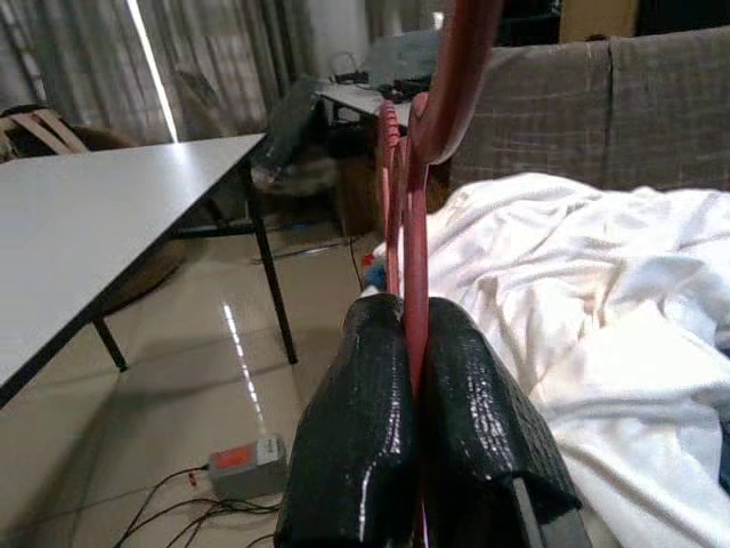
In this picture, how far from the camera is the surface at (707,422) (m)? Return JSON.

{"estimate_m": 0.183}

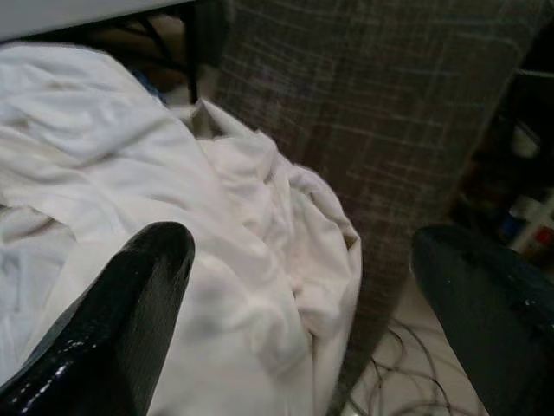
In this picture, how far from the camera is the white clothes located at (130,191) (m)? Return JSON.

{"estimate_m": 0.219}

